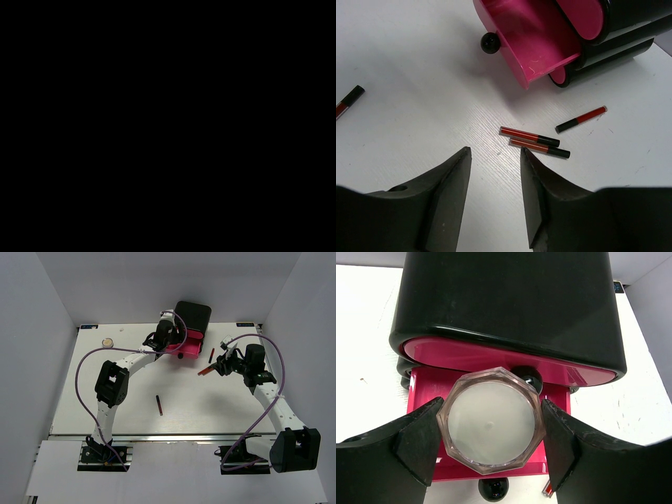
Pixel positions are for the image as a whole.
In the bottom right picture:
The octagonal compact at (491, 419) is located 3 cm from the end effector's fingertips.
